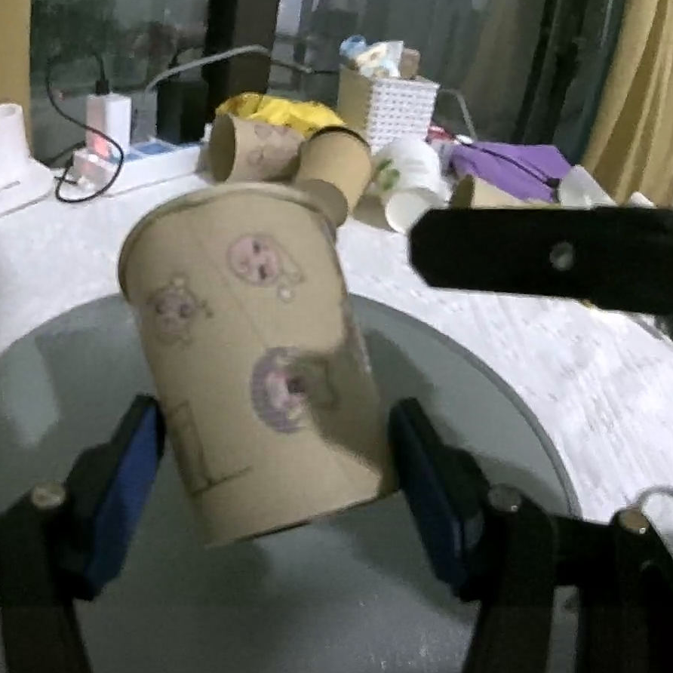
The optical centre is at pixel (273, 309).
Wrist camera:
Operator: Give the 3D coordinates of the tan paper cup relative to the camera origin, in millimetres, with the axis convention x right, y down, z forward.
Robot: (-4, 14, 102)
